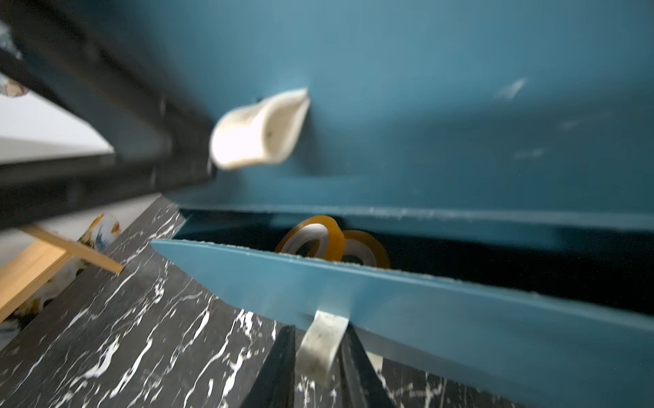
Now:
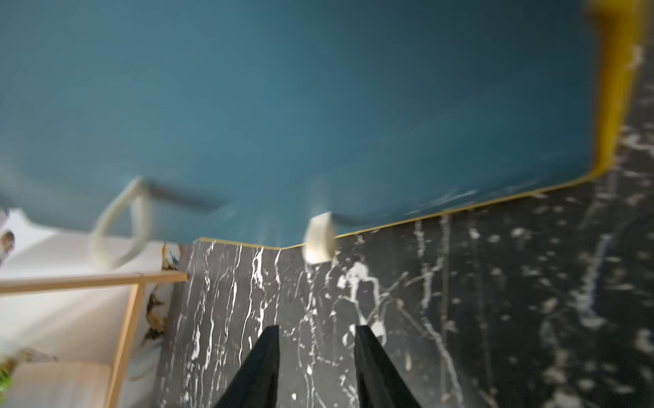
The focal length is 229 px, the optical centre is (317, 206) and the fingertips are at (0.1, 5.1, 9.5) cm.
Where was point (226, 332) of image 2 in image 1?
[172, 362]
